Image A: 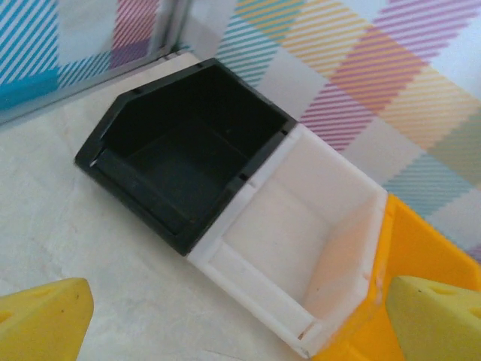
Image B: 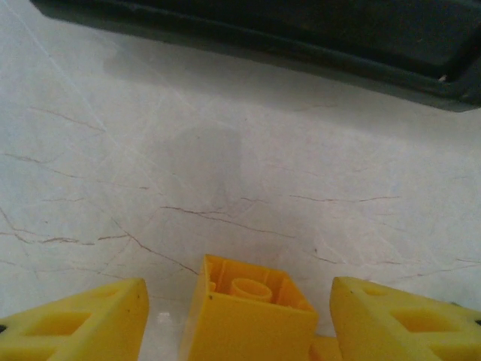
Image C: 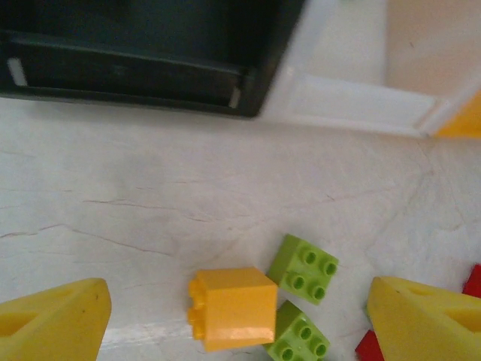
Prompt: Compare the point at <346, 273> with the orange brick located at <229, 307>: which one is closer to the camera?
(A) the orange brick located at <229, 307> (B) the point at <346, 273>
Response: (A)

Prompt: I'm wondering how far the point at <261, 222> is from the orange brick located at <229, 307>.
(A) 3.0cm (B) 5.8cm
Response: (B)

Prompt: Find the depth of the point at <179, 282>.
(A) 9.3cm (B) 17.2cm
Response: (B)

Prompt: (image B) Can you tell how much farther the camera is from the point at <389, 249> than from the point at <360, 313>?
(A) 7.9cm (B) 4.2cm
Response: (B)

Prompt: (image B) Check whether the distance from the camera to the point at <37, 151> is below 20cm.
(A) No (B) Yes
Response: (B)

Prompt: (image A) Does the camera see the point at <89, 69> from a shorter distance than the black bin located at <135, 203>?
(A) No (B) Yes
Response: (A)

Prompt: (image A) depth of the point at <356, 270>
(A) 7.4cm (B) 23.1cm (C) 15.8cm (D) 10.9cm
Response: (B)

